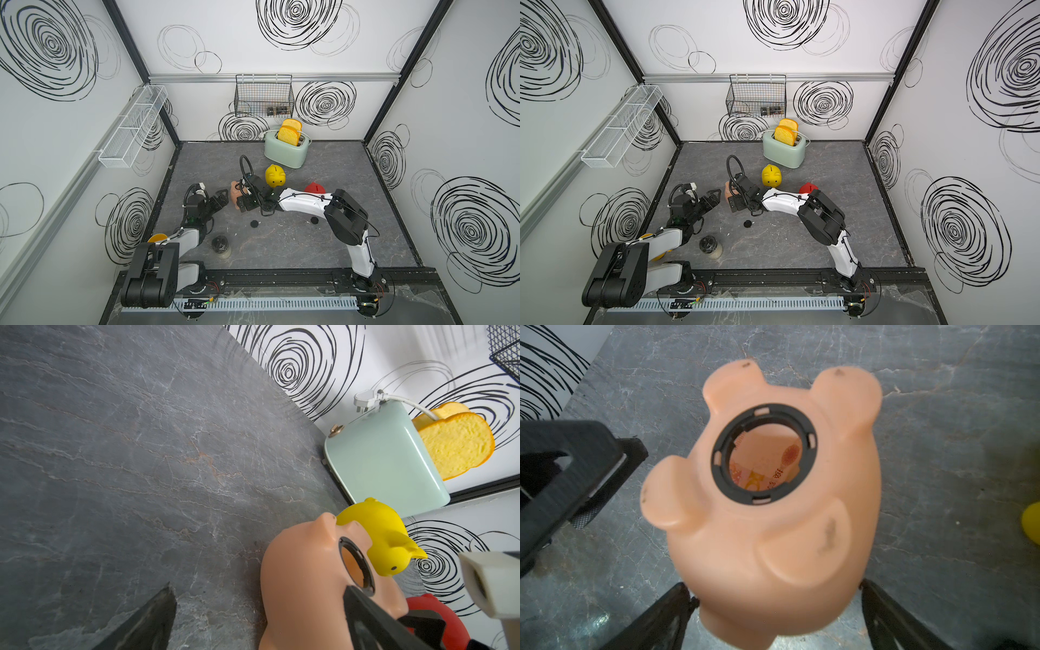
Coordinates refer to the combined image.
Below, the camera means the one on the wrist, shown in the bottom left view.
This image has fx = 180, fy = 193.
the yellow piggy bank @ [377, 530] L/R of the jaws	right
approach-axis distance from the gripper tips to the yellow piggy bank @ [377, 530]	0.150 m
